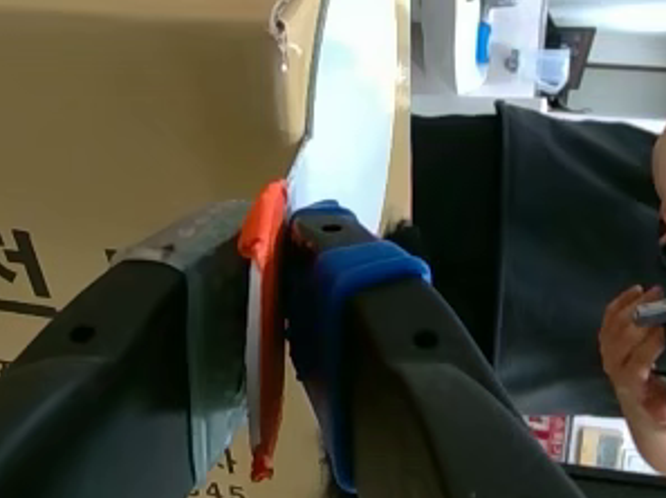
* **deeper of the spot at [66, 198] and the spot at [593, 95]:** the spot at [593, 95]
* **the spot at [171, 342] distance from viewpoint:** 4 in
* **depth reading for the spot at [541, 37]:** 97 in
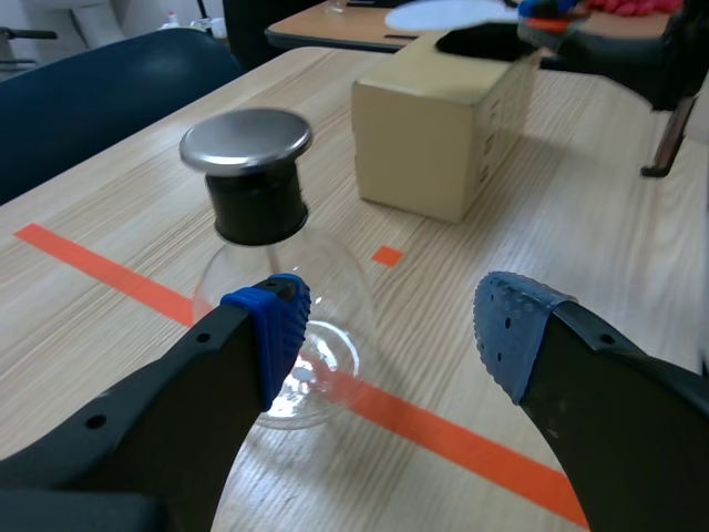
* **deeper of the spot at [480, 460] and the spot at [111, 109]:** the spot at [111, 109]
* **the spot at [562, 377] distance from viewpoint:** 4 in
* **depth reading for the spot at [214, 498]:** 4 in
